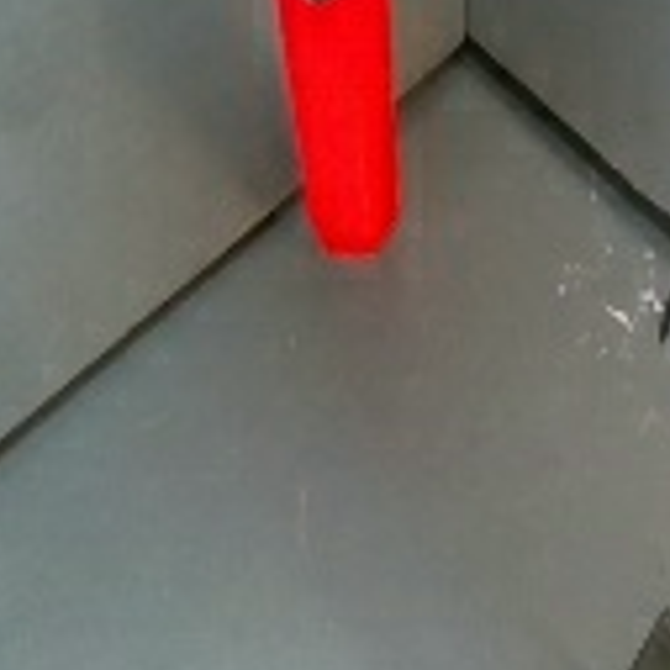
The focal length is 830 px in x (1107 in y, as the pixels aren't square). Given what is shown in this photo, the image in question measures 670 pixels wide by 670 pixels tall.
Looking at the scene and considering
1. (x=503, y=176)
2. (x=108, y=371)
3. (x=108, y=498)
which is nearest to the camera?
(x=108, y=498)

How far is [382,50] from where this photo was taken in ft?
1.002

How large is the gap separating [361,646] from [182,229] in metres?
0.148

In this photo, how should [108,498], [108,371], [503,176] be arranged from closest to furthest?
[108,498], [108,371], [503,176]

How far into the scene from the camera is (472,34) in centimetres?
39.9

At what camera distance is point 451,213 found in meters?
0.366

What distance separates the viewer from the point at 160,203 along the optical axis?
348mm

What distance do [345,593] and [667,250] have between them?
0.176 meters

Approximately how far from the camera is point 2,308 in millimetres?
328

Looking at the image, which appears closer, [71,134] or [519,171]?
[71,134]

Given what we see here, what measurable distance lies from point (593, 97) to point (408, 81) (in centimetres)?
8.7

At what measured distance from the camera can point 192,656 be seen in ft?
0.964

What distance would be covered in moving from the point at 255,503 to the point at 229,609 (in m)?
0.031

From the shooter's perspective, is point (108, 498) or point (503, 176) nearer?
point (108, 498)

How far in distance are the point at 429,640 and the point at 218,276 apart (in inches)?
5.88

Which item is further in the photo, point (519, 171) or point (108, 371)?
point (519, 171)

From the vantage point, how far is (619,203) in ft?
1.172

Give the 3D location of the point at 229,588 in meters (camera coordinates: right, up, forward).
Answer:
(-0.036, -0.067, 0.303)

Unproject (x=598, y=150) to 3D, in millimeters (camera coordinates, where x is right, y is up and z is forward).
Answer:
(118, 62, 357)

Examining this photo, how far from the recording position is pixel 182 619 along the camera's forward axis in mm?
300

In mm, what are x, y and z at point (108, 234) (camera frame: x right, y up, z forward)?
(-89, 30, 341)

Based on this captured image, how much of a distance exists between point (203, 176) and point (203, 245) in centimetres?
2.1

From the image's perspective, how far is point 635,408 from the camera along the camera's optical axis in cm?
31.3
